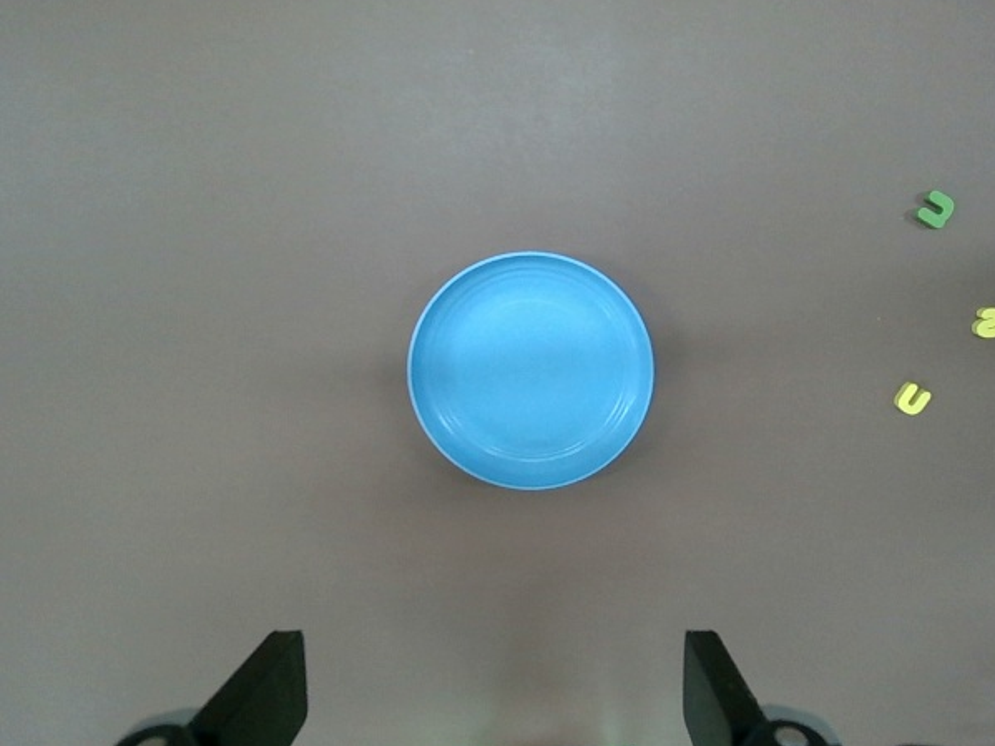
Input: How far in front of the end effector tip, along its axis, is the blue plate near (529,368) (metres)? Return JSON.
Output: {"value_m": 0.375}
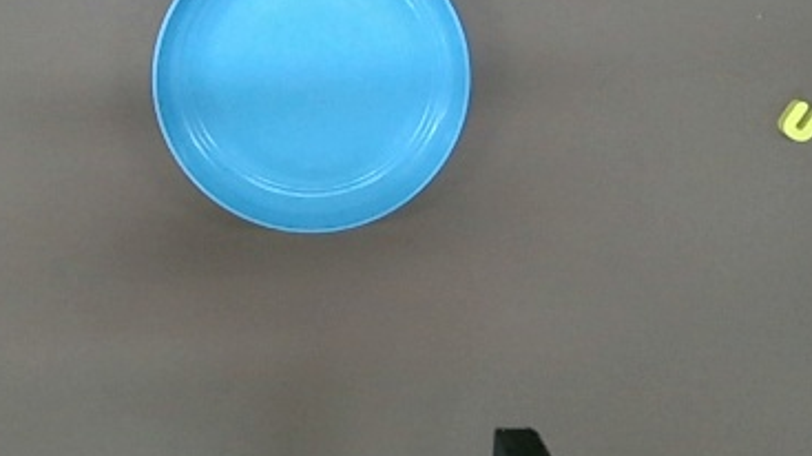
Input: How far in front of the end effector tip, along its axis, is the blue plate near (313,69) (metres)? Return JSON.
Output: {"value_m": 0.392}
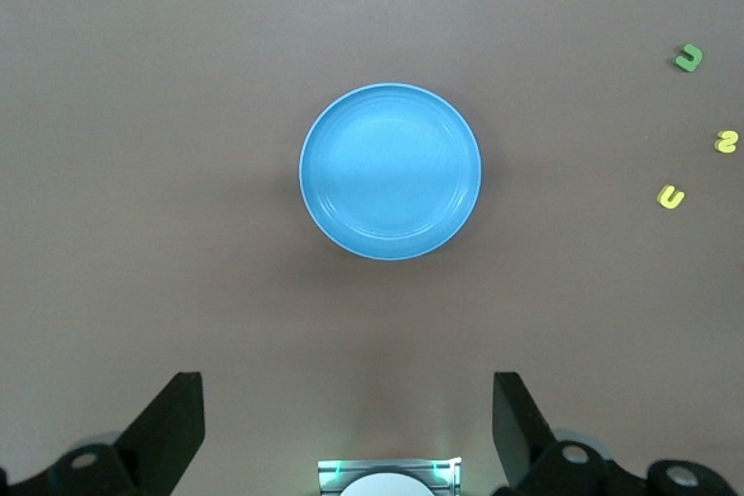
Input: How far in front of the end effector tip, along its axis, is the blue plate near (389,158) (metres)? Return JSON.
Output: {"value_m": 0.393}
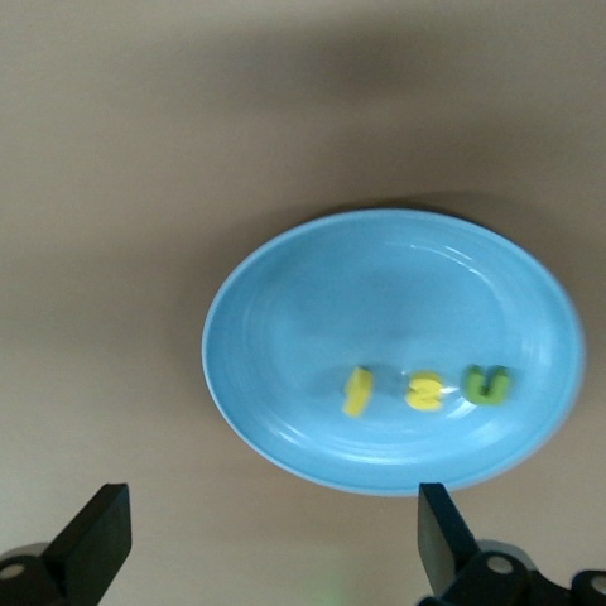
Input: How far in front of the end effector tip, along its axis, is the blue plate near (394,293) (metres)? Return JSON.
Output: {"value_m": 0.095}
